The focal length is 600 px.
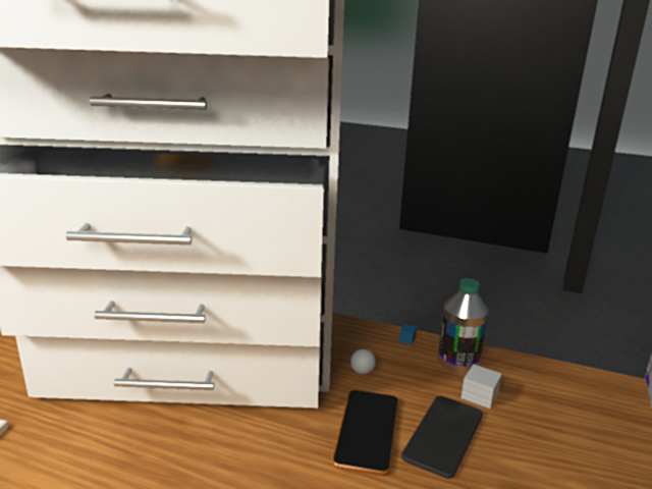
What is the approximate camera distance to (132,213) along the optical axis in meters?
0.679

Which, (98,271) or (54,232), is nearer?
(54,232)

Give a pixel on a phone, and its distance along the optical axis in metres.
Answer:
[367, 433], 0.833 metres

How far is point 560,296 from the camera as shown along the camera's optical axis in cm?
261.1

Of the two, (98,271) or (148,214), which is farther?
(98,271)

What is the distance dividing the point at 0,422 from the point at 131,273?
296mm

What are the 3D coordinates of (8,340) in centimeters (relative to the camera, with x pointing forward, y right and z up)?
(102.6, -54.0, -16.4)

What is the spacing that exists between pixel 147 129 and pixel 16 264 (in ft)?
0.729

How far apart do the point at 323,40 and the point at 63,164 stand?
0.456 m

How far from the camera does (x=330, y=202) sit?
2.625 feet

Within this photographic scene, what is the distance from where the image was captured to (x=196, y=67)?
0.722 meters

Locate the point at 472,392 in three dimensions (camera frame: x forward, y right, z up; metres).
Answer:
(0.909, 0.220, -0.223)

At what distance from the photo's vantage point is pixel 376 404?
0.889 metres

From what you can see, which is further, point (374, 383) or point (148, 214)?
point (374, 383)

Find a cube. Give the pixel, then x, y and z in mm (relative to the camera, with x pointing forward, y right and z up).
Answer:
(408,334), at (1046, 142, -156)

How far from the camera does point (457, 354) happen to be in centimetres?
96.6

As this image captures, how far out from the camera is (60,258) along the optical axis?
0.704 metres

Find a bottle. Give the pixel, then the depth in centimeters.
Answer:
(463, 328), 94.6 centimeters

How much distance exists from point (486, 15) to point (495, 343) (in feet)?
4.827

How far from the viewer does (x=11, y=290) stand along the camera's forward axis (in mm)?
770
